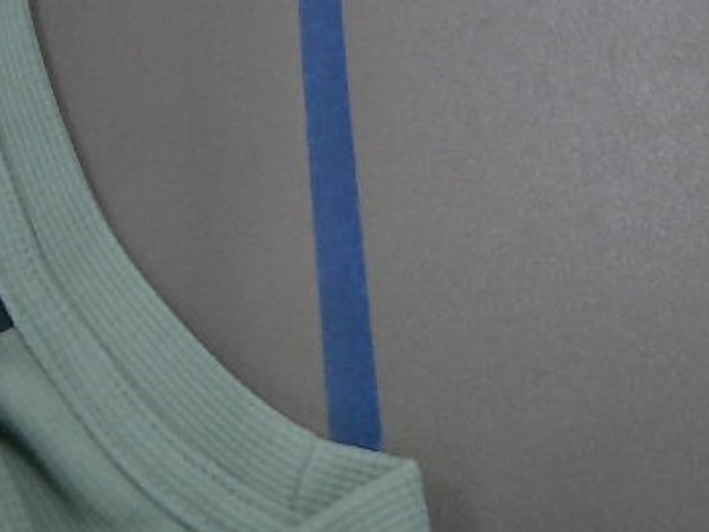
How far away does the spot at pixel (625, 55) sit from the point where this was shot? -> 201 millimetres
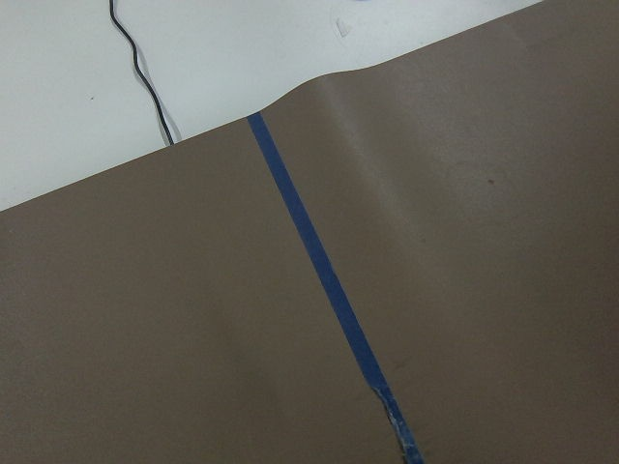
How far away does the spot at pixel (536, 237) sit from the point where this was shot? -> 275 millimetres
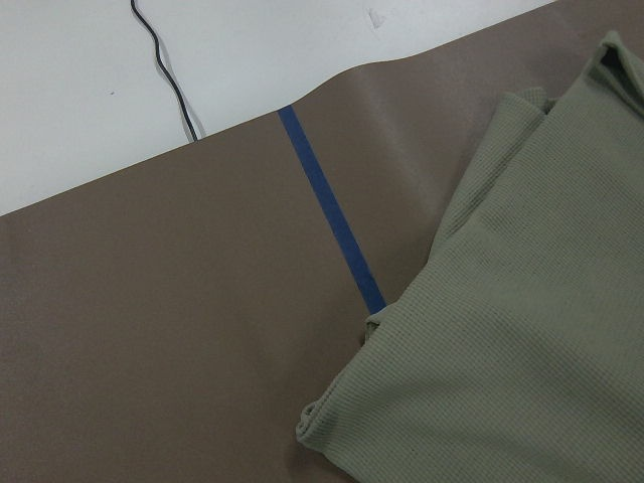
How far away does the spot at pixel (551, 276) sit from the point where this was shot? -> 259 millimetres
